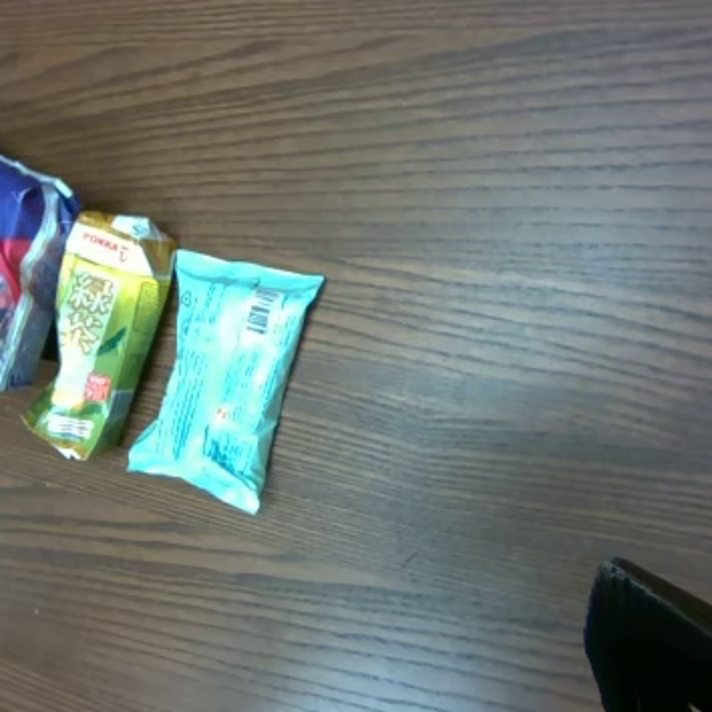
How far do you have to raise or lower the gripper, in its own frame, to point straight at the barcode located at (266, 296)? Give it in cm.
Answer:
4.7cm down.
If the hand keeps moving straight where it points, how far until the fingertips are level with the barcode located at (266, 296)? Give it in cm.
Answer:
25.9cm forward.
